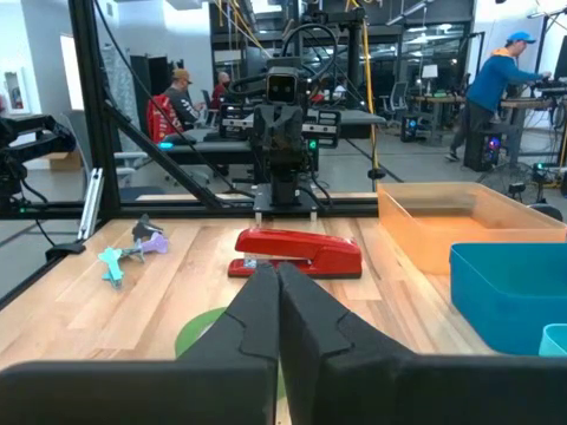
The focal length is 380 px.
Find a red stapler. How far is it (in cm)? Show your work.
Pixel: (328, 254)
Endpoints: (252, 253), (361, 254)
Span in the image = √((361 - 252)² + (254 - 253)²) = 109 px
Physical span ≈ 14.6 cm
Distance = focal length · physical span / span in the image = 380 · 14.6 / 109 = 50.9 cm
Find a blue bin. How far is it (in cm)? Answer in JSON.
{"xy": [528, 287], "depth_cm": 45.2}
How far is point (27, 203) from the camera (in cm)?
85.8
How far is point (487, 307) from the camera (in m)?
0.373
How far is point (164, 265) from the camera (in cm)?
58.2
